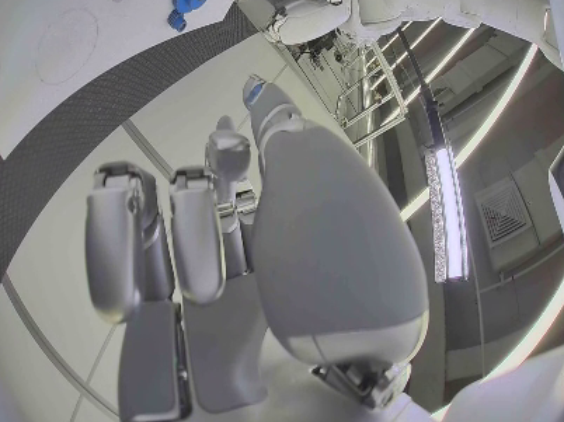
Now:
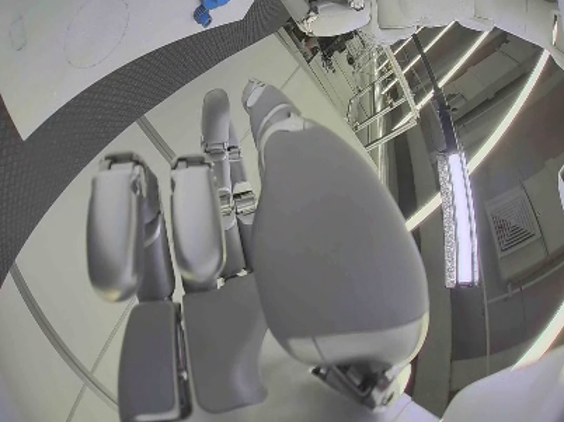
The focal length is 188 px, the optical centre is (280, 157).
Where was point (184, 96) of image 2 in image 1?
[170, 98]
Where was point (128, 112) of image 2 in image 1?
[108, 120]
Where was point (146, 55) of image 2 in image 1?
[121, 64]
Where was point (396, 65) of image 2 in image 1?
[383, 61]
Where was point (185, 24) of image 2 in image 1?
[160, 30]
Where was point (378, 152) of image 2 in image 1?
[367, 148]
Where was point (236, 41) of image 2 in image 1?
[217, 42]
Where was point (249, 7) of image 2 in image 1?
[228, 8]
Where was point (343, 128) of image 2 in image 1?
[334, 125]
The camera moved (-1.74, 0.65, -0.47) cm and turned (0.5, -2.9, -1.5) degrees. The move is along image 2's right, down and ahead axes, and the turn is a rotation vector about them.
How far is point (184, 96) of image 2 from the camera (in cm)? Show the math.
Same point in image 1: (170, 98)
Lens distortion: too large to triangulate
Depth by eye ≈ 97.8 cm
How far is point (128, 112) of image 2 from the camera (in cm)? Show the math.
Same point in image 1: (108, 120)
Lens distortion: too large to triangulate
Depth by eye ≈ 23.5 cm
